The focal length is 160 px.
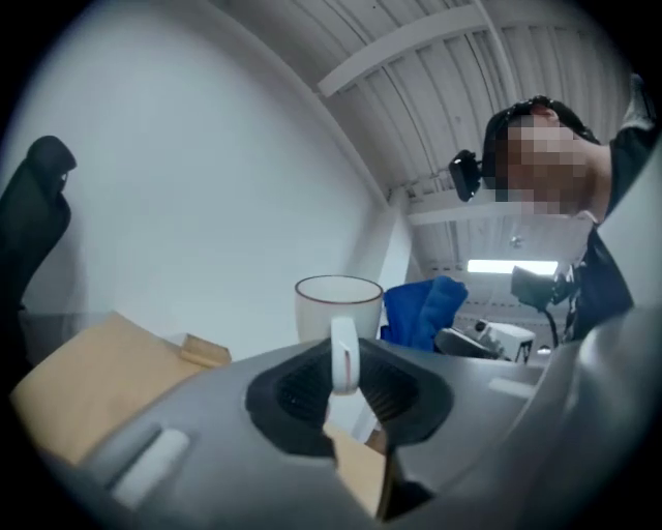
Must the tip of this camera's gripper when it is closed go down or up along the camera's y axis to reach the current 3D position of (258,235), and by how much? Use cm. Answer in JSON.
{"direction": "up", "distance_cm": 20.9}

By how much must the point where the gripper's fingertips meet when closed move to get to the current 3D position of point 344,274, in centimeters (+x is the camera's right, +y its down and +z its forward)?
(7.3, 3.7, 116.7)

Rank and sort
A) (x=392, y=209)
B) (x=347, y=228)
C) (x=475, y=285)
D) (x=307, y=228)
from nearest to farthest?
(x=307, y=228), (x=347, y=228), (x=392, y=209), (x=475, y=285)

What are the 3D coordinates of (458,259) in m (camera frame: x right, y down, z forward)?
(2.218, -0.083, 2.373)

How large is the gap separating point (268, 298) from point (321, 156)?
1092mm

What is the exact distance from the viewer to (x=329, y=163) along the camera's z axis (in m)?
1.130

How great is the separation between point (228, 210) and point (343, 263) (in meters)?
0.895

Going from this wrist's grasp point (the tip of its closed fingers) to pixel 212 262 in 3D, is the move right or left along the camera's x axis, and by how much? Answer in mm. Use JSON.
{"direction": "left", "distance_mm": 594}

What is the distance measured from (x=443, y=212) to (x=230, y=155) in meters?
1.922

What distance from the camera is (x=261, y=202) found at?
2.602 feet

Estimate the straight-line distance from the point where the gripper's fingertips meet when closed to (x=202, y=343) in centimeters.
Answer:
82.3

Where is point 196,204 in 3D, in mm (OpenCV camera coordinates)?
(-654, -280, 563)

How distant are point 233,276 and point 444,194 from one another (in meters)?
2.147

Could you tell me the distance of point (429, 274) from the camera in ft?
10.015

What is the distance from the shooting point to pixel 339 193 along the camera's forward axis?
1.221 meters

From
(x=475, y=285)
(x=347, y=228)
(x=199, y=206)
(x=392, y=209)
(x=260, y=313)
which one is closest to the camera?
(x=199, y=206)

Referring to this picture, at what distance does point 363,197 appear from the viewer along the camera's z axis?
1.454 meters

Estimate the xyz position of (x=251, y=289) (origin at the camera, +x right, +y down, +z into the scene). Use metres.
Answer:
(-0.445, 0.136, 0.770)

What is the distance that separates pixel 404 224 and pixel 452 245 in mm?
1267

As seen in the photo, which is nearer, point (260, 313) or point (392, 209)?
point (260, 313)

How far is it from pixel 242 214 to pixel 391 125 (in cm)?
156.7

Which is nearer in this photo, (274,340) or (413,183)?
(274,340)

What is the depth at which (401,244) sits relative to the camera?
1568 millimetres

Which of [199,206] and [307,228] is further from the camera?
[307,228]

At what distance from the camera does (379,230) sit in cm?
152.5

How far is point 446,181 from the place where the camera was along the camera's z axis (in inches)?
56.14

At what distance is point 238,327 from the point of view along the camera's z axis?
70.8 centimetres
